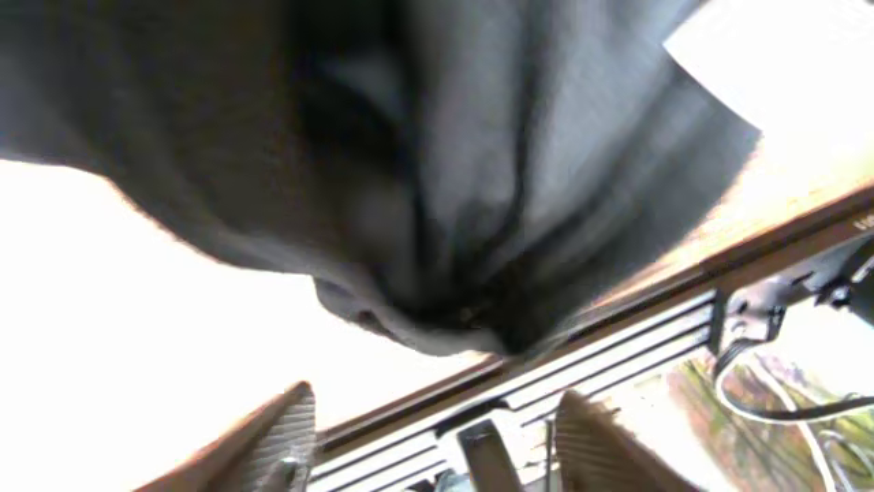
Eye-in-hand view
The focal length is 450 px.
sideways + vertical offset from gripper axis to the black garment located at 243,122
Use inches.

1.9 inches to the left / 2.0 inches up

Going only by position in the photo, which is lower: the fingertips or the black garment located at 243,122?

the fingertips

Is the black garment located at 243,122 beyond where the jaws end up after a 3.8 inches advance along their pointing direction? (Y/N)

N

